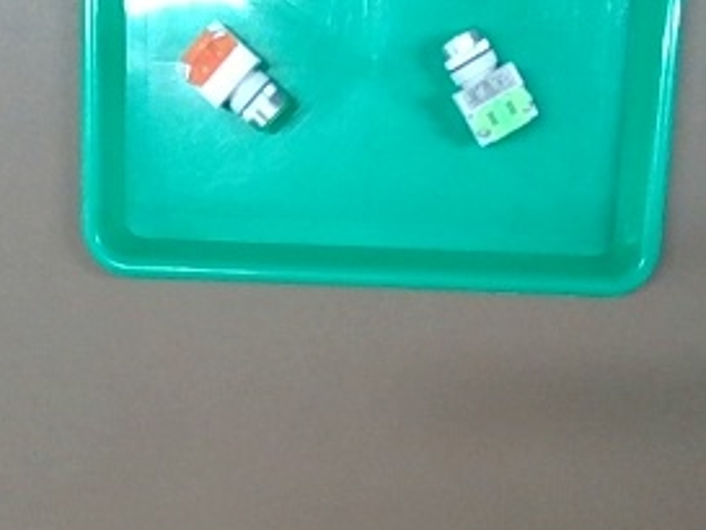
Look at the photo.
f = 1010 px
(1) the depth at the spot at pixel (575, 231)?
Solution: 608 mm
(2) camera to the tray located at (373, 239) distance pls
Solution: 609 mm
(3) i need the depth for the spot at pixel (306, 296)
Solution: 614 mm
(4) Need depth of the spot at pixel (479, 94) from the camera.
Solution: 565 mm
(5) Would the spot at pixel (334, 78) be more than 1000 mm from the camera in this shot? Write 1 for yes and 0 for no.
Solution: 0
